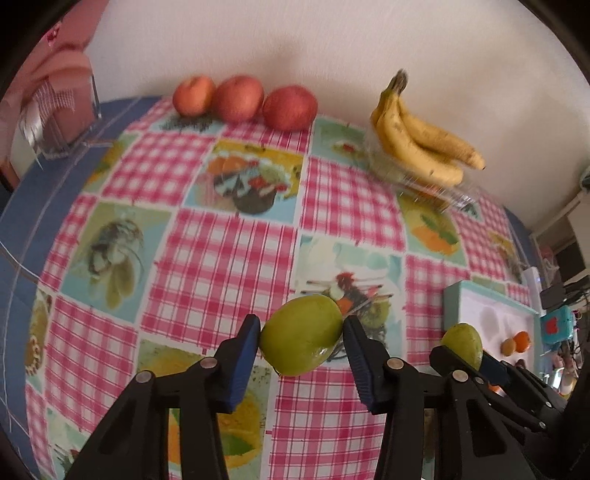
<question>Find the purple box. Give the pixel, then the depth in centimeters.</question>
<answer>I don't see a purple box.</answer>
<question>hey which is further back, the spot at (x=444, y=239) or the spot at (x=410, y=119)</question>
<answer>the spot at (x=444, y=239)</answer>
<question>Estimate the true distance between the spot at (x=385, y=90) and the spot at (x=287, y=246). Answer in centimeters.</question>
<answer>24.1 cm</answer>
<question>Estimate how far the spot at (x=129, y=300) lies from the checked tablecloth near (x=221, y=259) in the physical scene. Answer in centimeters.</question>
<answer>9.6 cm</answer>
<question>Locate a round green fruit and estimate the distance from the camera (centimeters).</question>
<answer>(x=302, y=335), 10.5 cm</answer>
